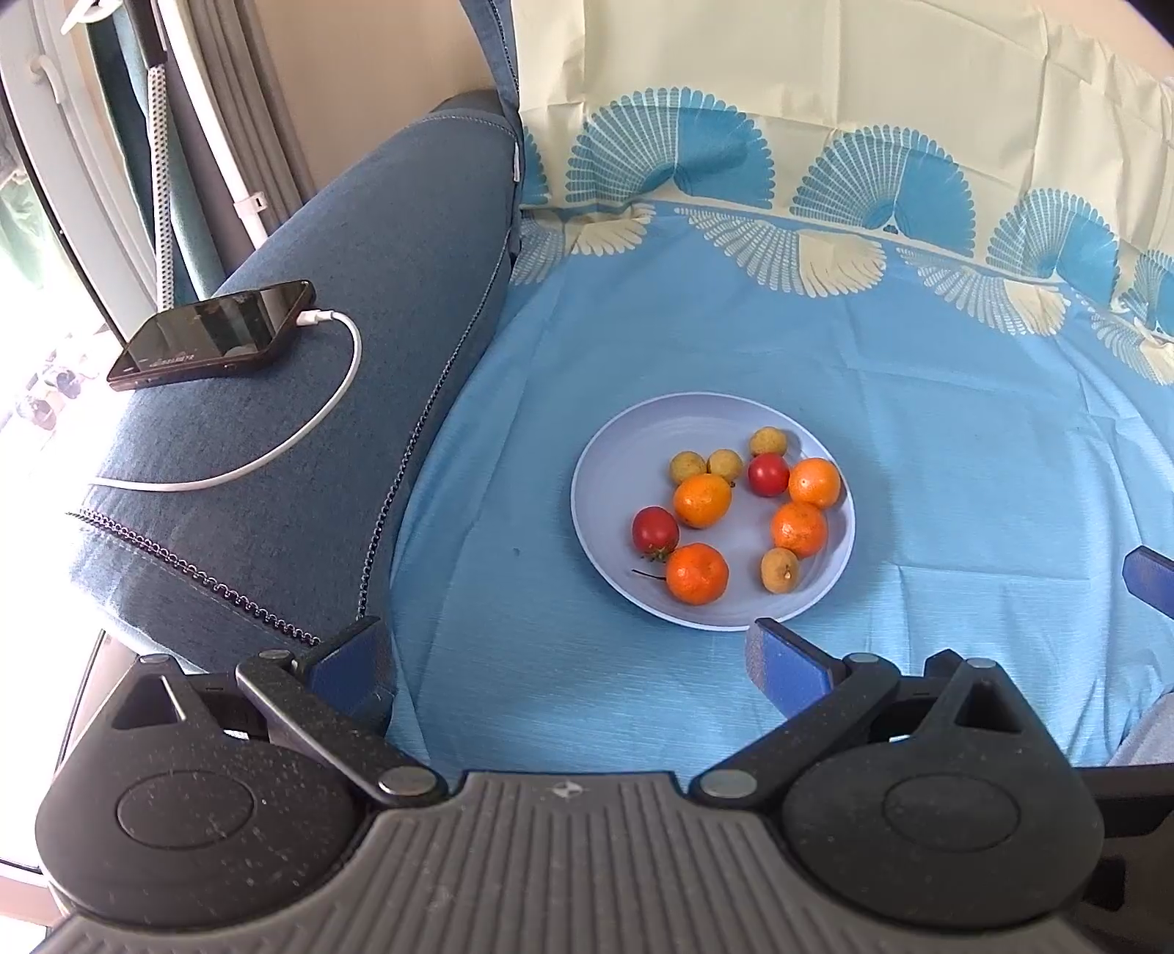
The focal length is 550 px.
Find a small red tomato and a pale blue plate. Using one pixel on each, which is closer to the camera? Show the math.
Small red tomato: pixel (654, 528), depth ≈ 35.1 cm
Pale blue plate: pixel (621, 472), depth ≈ 39.6 cm
Comparison: 35.1 < 39.6
Answer: small red tomato
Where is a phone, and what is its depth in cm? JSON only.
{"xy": [238, 332], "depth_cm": 28.0}
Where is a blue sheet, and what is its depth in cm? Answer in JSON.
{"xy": [1004, 465], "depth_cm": 38.2}
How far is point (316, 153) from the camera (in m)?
0.81
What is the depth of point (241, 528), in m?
0.24
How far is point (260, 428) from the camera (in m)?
0.27
